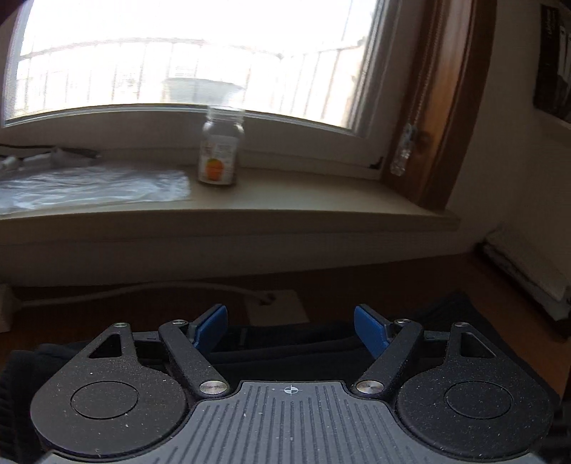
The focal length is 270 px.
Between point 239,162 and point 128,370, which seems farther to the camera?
point 239,162

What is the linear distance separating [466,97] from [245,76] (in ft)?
1.110

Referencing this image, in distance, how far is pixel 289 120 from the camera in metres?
0.363

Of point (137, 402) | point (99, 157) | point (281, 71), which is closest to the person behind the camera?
point (137, 402)

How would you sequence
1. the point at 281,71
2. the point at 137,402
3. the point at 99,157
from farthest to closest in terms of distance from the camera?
the point at 281,71, the point at 99,157, the point at 137,402

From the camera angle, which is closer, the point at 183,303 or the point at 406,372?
the point at 406,372

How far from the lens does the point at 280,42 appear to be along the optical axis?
30.8cm

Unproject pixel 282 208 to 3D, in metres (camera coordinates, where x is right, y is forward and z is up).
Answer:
(-0.011, 0.266, 0.030)

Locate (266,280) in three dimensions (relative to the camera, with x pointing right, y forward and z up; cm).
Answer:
(-3.5, 34.0, -5.4)

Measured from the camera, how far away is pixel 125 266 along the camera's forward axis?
247 mm

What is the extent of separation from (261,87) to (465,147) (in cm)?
34.3

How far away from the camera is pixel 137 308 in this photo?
0.243 m

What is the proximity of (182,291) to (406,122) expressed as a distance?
425 mm

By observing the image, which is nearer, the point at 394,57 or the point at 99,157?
the point at 99,157

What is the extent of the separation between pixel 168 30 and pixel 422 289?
545 millimetres

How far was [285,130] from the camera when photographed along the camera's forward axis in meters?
0.355

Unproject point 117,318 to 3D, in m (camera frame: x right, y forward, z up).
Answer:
(-0.180, 0.221, -0.081)

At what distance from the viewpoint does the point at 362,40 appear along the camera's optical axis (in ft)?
1.147

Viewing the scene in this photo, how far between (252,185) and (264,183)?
0.018m

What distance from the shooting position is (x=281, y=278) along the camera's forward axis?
351mm

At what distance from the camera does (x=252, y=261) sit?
12.92 inches

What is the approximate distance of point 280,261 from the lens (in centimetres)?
34.8

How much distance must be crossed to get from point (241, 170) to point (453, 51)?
38.6cm
